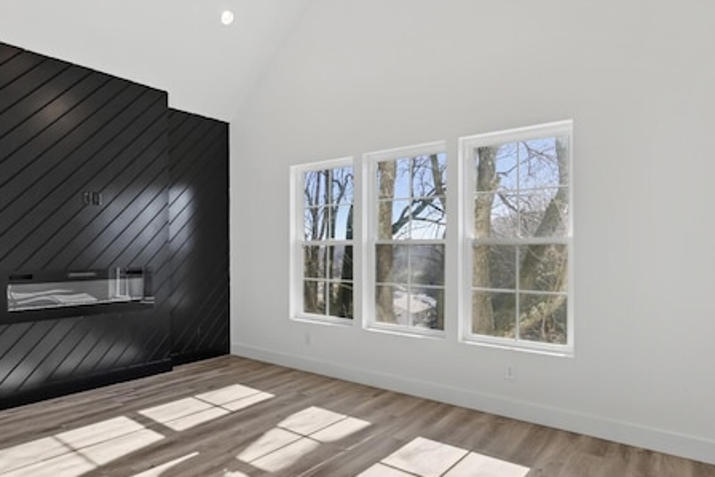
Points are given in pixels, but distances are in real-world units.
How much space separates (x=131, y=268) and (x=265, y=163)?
5.98 feet

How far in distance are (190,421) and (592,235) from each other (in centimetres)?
306

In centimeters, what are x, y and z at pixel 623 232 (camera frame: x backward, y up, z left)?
(-333, 3, -168)

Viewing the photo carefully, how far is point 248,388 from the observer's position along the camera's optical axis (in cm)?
416

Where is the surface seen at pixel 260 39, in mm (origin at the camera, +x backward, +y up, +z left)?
(-4937, 2035, 1009)

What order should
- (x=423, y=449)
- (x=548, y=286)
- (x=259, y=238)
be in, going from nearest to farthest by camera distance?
(x=423, y=449), (x=548, y=286), (x=259, y=238)

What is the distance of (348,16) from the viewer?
4.62 metres

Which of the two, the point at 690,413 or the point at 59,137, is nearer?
the point at 690,413

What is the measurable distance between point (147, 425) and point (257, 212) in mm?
2682

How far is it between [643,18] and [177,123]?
4038 millimetres

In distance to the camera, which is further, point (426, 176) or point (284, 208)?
point (284, 208)

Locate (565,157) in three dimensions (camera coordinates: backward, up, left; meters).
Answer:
(-3.64, 0.57, -1.44)

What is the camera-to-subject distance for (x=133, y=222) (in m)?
4.35

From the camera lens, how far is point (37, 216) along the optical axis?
365cm

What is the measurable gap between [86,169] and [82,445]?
2351mm

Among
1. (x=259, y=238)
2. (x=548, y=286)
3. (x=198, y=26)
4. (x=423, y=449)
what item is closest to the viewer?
(x=423, y=449)

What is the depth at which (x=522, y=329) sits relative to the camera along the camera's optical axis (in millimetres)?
3771

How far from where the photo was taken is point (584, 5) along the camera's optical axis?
349 cm

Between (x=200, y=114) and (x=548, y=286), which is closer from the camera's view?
(x=548, y=286)

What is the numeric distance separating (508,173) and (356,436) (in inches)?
88.9

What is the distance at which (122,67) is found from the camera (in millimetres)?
4236

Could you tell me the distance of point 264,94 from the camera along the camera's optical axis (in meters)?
5.28

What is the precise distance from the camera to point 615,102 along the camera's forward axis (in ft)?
11.1
